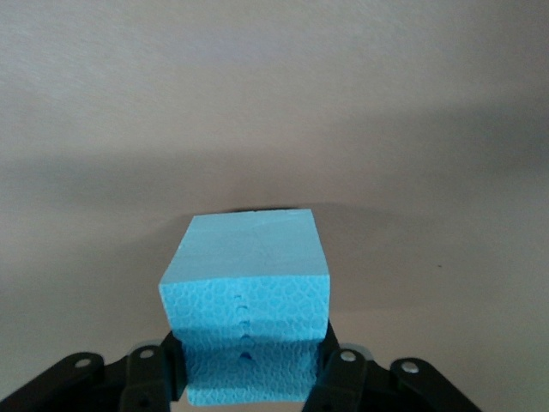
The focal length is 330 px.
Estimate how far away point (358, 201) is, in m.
0.185
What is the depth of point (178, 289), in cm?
11.4
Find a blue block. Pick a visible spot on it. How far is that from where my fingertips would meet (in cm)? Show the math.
Where the fingertips would meet: at (256, 335), depth ≈ 16.4 cm
Blue block: at (244, 287), depth ≈ 11.5 cm
Forward = object depth - fingertip depth = 11.5 - 16.4 = -4.9 cm
Right of the fingertips ≈ -0.1 cm
Down from the fingertips ≈ -3.5 cm
Total distance = √(forward² + right² + down²) = √((-4.9)² + (-0.1)² + (-3.5)²) = 6.0 cm
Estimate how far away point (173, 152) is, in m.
0.176
